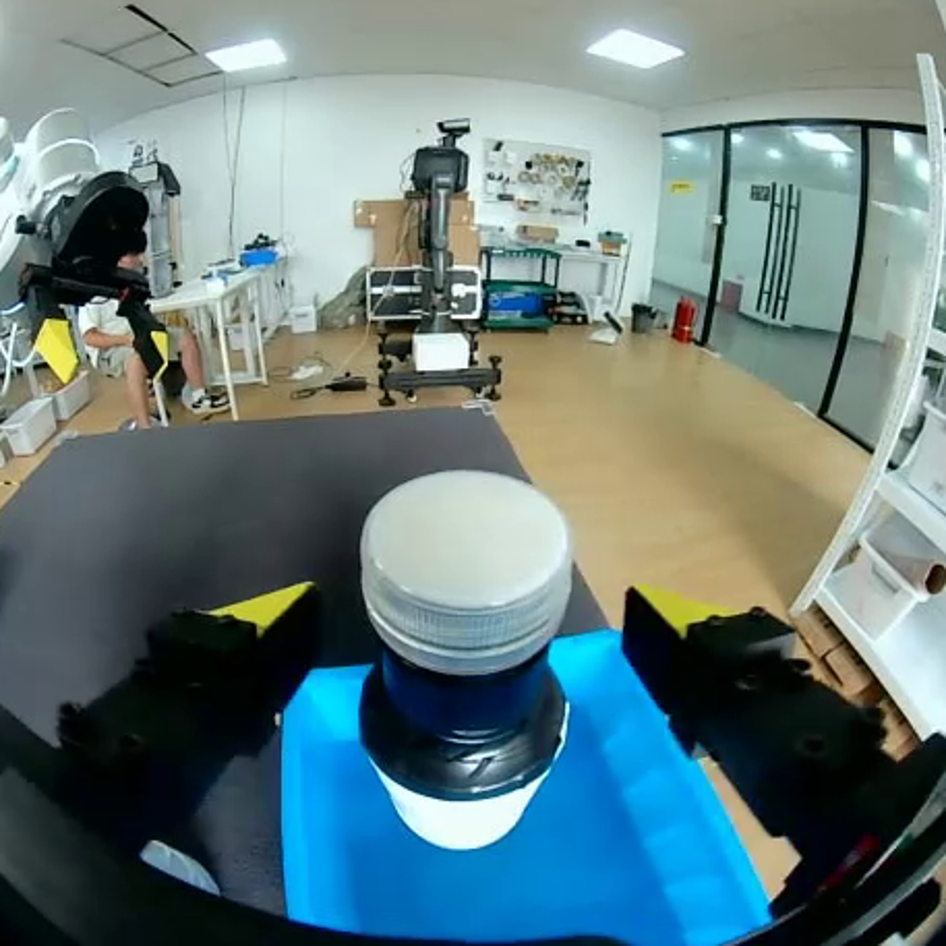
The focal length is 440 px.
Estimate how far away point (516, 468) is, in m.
0.473
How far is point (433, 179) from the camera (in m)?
1.998
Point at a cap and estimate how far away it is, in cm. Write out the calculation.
Position in the image: (462, 549)
Edges: (363, 573), (570, 573)
Size in the image = 570 − 363 = 207 px
Physical size ≈ 3.5 cm
Distance = focal length × physical size / size in the image = 440 × 3.5 / 207 = 7.4 cm
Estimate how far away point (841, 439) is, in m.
2.343
